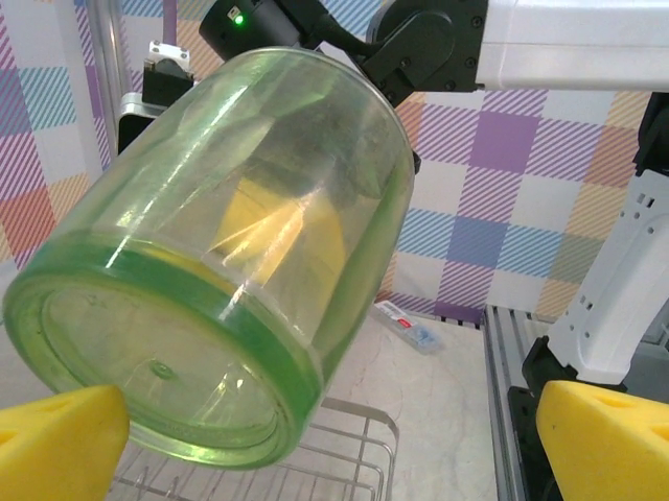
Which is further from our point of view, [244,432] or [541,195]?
[541,195]

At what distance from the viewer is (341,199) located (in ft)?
0.285

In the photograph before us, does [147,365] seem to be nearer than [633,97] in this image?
Yes

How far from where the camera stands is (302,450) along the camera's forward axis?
46.1 centimetres

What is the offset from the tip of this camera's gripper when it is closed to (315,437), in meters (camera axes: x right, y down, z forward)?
(-0.016, 0.182, 0.384)

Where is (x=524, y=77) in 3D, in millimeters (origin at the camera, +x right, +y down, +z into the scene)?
(123, -109, 255)

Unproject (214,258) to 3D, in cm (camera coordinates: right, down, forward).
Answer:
(-1.8, 0.1, 6.4)

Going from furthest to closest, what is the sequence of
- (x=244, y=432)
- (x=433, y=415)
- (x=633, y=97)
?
(x=633, y=97), (x=433, y=415), (x=244, y=432)

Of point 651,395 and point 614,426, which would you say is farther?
point 651,395

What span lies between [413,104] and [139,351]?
2.108 feet

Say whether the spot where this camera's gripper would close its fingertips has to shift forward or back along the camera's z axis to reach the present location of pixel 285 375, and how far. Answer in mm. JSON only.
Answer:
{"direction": "back", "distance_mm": 26}

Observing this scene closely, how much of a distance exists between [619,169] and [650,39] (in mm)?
438

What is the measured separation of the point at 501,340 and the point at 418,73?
0.546m

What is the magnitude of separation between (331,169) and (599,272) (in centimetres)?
38.6

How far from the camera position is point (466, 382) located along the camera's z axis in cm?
57.8

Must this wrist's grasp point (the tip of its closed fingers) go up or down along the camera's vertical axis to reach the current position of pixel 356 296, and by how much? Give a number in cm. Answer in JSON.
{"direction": "up", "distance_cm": 2.6}

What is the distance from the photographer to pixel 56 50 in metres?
0.641

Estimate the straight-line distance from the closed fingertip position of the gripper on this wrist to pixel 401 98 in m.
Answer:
0.216

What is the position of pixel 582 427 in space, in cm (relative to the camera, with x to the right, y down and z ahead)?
(4.9, 3.4, 7.8)

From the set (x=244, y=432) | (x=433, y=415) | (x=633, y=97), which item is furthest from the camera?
(x=633, y=97)

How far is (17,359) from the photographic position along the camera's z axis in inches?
21.41

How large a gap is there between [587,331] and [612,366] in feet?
0.130

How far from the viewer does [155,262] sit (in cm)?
6.2

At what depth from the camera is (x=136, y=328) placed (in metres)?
0.076

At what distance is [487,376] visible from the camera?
0.596 metres

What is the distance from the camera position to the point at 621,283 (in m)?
0.354

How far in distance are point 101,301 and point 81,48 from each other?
802 millimetres
